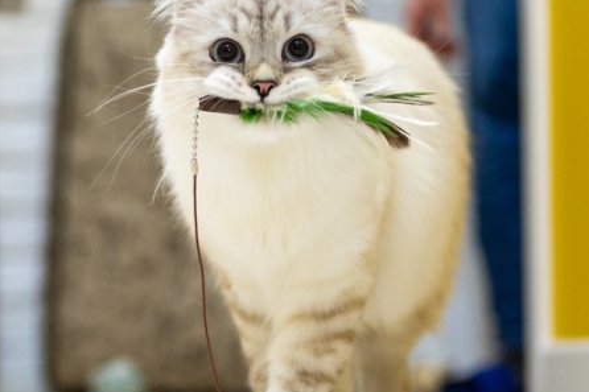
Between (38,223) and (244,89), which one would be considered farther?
(38,223)

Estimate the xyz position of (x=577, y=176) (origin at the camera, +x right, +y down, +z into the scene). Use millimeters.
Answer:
(446, -31, 2213)

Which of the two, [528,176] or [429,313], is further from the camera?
[528,176]

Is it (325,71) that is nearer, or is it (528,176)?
(325,71)

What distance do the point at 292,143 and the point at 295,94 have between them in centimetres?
7

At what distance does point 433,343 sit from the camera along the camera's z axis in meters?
3.13

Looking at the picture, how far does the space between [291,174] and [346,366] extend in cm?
27

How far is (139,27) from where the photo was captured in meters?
3.12

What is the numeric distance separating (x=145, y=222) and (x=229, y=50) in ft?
5.60

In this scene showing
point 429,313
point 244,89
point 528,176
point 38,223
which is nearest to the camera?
point 244,89

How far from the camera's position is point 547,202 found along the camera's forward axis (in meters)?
2.53

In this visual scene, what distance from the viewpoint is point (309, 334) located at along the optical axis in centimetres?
144

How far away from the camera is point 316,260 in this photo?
1451 millimetres

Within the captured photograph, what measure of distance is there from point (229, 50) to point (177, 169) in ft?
0.52

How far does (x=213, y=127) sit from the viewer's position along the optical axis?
1.43 metres

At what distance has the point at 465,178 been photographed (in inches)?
70.8

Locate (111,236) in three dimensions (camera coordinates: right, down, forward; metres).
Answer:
(-0.40, 0.09, 3.10)

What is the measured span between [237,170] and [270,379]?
22cm

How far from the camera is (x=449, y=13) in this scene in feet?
10.5

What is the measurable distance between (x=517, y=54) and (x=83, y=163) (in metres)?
0.98

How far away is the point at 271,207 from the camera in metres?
1.43

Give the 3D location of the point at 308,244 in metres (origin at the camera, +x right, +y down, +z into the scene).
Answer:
(0.01, 0.05, 1.45)

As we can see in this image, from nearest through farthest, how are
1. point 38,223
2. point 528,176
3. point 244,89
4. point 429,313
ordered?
point 244,89 → point 429,313 → point 528,176 → point 38,223
